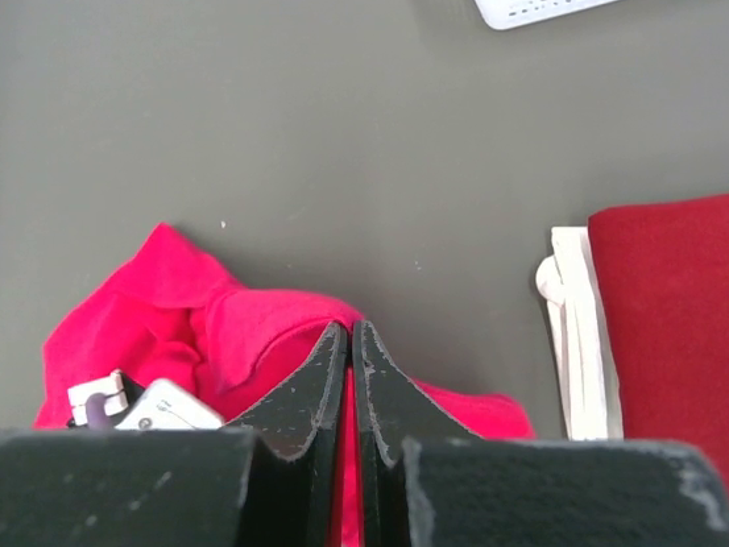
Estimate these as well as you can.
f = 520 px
Prompt: In this picture, how far from the camera is the point at x=527, y=17? I need it in cm. Round it. Leave out the unit.
Response: 44

Prompt: Please report the distance between the lens and the point at x=489, y=327. I need it in cm. Round it. Leave out the unit.
Response: 40

Prompt: Depth estimate for the point at x=463, y=197, please. I need it in cm. Round it. Leave out the unit.
Response: 43

Prompt: Which sits further from the lens, the point at x=410, y=34 or the point at x=538, y=413?
Response: point at x=410, y=34

Prompt: What distance separates the point at x=150, y=230 from the camera? I need it in cm. Round it. Leave out the unit.
Response: 49

Prompt: I need the actual distance from the point at x=260, y=56 to the point at x=527, y=17, not the on-screen one. I need it in cm. Round it. Leave out the unit.
Response: 25

Prompt: In this picture, how far from the camera is the point at x=260, y=56? I need it in cm. Round it. Leave out the unit.
Response: 51

